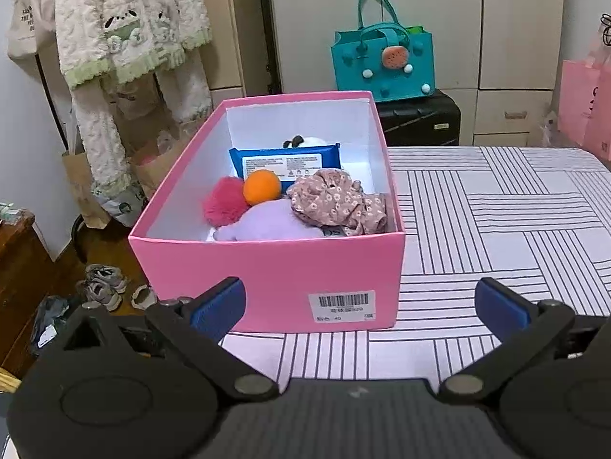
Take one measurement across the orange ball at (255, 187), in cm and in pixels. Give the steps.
True size ≈ 4.1 cm
Edges: (242, 191), (279, 180)
Apparent size = √((279 - 242)² + (191 - 180)²) = 39 px
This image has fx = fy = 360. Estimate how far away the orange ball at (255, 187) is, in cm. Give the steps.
Depth = focal length · true size / apparent size = 360 · 4.1 / 39 = 37.8 cm
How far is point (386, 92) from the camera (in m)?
1.05
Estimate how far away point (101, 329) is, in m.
0.07
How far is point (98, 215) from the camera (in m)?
1.20
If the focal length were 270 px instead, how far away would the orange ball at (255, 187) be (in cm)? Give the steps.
Depth = focal length · true size / apparent size = 270 · 4.1 / 39 = 28.4 cm
